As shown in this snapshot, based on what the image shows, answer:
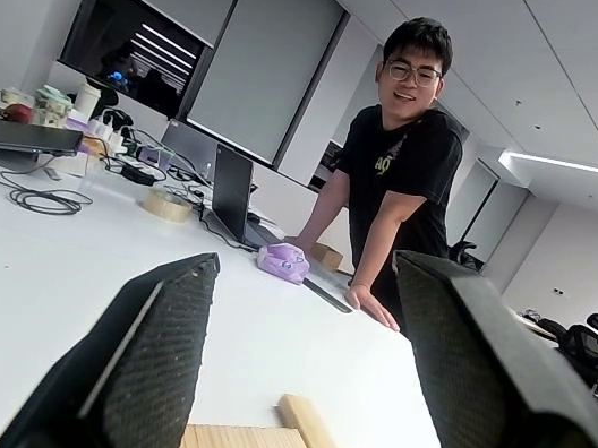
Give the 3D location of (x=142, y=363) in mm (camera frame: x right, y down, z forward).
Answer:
(-28, 25, 59)

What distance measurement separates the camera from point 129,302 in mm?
66

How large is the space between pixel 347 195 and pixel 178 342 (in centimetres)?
116.6

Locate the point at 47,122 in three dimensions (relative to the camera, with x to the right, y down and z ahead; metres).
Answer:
(-0.671, -0.269, 0.925)

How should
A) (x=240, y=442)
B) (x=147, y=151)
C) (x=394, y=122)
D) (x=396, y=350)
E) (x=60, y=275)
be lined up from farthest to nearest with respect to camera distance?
1. (x=147, y=151)
2. (x=394, y=122)
3. (x=396, y=350)
4. (x=60, y=275)
5. (x=240, y=442)

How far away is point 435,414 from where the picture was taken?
7.5 cm

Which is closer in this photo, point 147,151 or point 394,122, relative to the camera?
point 394,122

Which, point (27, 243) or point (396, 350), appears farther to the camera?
point (396, 350)

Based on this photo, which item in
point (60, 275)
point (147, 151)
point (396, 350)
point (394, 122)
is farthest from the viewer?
point (147, 151)

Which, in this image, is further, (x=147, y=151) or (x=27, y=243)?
(x=147, y=151)

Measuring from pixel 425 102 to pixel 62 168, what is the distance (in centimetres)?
94.7

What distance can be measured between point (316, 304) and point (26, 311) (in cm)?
55.9

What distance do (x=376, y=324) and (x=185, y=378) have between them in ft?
2.778

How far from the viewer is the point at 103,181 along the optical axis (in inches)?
35.60

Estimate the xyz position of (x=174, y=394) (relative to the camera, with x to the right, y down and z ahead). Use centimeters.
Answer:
(-2.7, 3.7, 7.2)

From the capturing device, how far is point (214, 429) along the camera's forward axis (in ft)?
0.917

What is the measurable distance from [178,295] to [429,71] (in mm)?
1033

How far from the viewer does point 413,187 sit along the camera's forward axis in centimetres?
99.3

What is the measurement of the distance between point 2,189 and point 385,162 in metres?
0.924

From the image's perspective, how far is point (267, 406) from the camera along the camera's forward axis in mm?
375

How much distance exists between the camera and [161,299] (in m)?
0.068

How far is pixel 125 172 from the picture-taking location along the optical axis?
1074 mm

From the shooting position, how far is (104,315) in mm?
64
